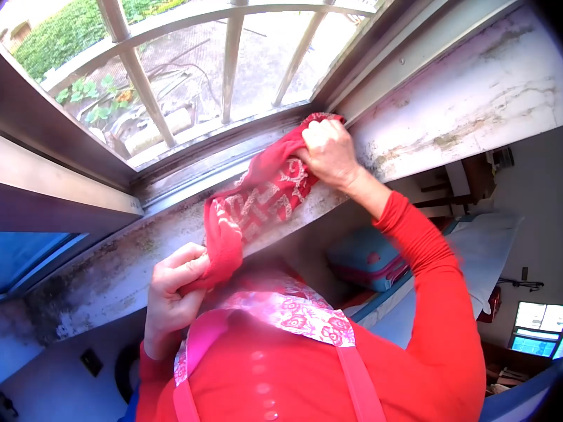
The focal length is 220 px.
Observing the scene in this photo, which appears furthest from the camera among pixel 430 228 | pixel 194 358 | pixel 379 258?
pixel 379 258

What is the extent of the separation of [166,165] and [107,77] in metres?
2.112

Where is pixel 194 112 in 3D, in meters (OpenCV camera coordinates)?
(-0.712, -0.828, 1.572)

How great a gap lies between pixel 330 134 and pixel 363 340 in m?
0.299

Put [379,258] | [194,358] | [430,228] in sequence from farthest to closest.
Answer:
[379,258] → [430,228] → [194,358]

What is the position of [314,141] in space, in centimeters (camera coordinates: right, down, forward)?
(5.3, -11.0, 33.3)

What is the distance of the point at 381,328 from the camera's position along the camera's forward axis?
909 millimetres

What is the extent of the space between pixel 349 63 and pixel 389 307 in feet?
3.427

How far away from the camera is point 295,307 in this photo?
25.6cm

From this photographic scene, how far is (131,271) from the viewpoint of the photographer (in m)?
0.304

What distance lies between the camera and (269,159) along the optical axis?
1.111 ft

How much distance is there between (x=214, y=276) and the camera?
20.1 cm

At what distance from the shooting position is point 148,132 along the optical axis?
4.561ft

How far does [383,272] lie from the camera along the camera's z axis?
35.59 inches

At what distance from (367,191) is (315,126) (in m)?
0.137

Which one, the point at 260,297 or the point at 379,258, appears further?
the point at 379,258

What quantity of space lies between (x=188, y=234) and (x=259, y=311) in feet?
0.570

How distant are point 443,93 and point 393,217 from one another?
19.7 centimetres

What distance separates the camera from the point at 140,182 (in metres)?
0.307

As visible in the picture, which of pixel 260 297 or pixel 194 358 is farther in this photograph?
pixel 260 297

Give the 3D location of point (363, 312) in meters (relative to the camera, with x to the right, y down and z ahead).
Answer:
(0.400, 0.486, 0.908)

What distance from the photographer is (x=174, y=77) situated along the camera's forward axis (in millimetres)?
1500

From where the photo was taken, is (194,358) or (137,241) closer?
(194,358)
